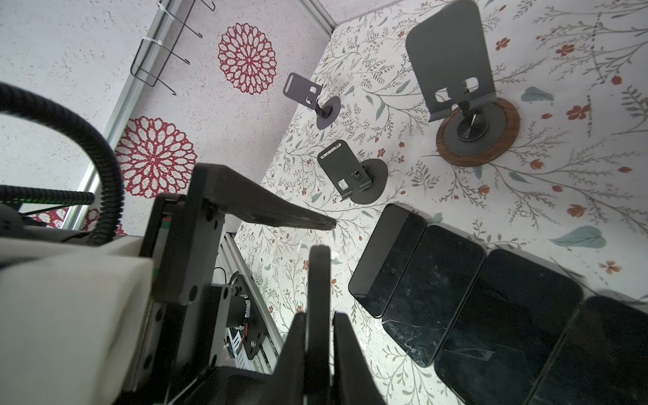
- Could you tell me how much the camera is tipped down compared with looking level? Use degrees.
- around 41 degrees
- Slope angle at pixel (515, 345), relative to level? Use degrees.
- around 2 degrees
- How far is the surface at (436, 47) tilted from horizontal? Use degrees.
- around 68 degrees
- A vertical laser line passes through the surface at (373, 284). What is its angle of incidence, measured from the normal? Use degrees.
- around 4 degrees
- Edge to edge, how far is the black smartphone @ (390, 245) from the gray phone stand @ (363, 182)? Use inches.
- around 1.4 inches
